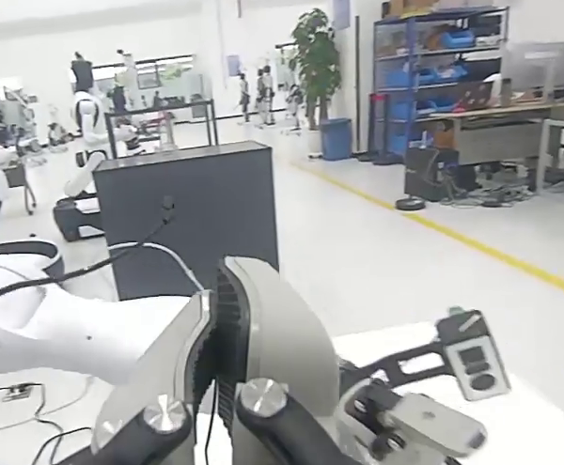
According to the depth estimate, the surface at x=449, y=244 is 3.47 m from the camera.
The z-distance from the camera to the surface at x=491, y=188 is 4.55 m.
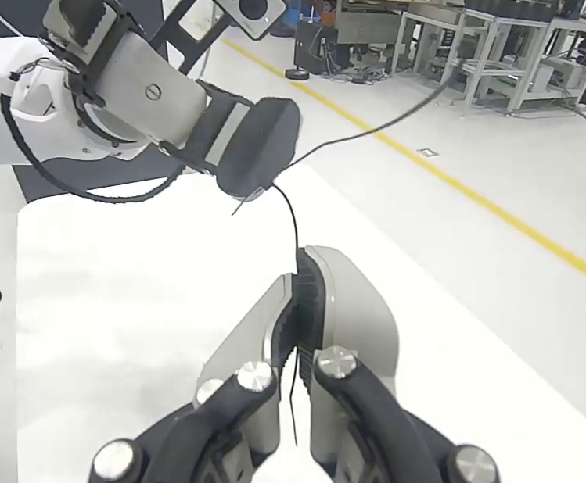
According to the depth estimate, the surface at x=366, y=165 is 2.61 m from the camera.
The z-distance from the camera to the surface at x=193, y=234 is 0.65 m.
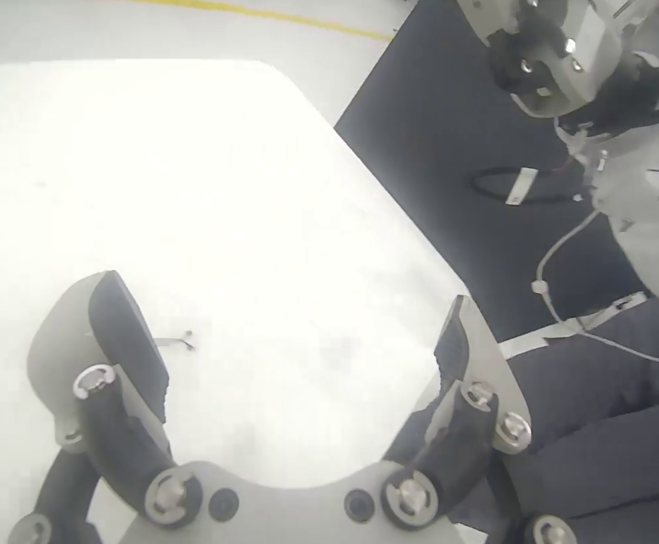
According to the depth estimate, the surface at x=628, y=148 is 0.23 m from the camera.
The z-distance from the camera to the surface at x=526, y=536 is 0.07 m.
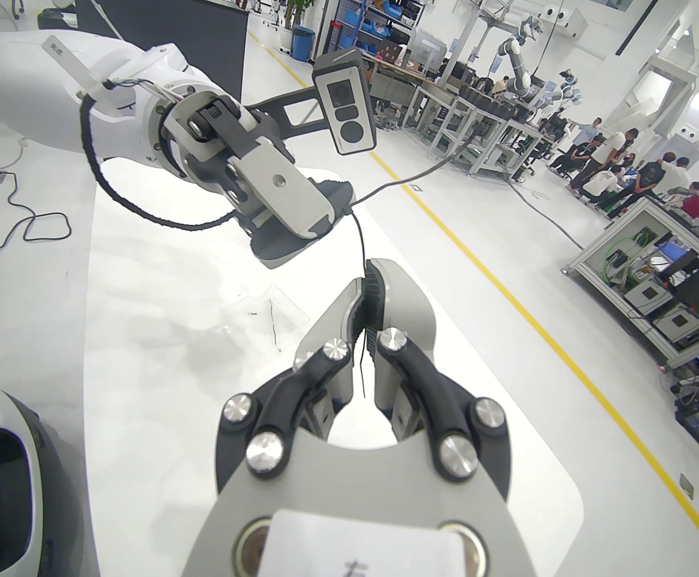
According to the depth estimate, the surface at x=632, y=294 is 2.17 m from the camera.
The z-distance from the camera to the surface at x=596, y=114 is 4.06 m.
